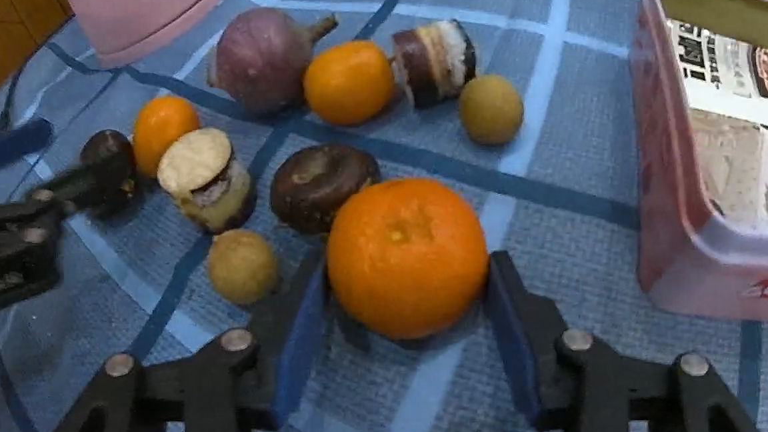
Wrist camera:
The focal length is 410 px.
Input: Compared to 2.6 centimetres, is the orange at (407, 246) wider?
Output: Yes.
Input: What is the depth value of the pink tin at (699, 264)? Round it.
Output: 8 centimetres or so.
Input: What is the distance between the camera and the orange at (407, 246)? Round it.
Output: Approximately 10 centimetres.
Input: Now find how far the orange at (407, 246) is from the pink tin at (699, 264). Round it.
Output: The distance is about 8 centimetres.
